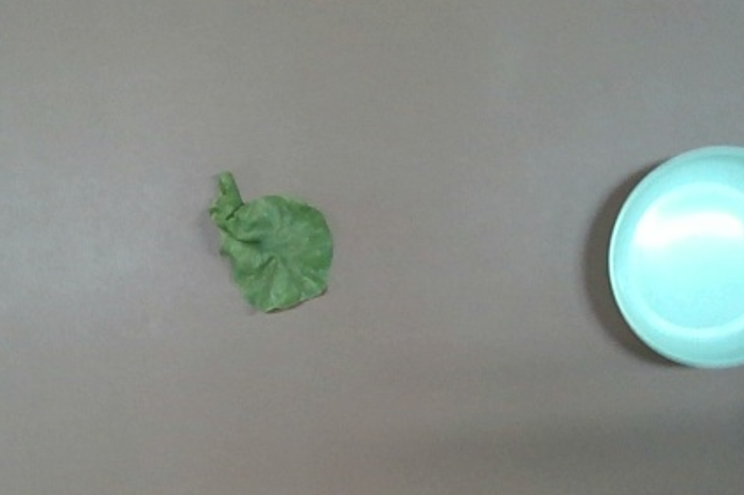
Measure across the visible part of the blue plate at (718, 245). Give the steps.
Real size ≈ 20.1 cm
Edges: (717, 147), (717, 365)
Apparent size = 365 − 147 = 218 px
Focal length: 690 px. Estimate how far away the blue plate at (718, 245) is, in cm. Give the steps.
Depth = focal length × real size ÷ apparent size = 690 × 20.1 ÷ 218 = 63.6 cm
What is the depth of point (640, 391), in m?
0.657
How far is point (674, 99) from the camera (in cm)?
63.8
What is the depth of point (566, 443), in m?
0.662
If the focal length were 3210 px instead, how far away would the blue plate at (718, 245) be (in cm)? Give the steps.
Depth = focal length × real size ÷ apparent size = 3210 × 20.1 ÷ 218 = 296.0 cm
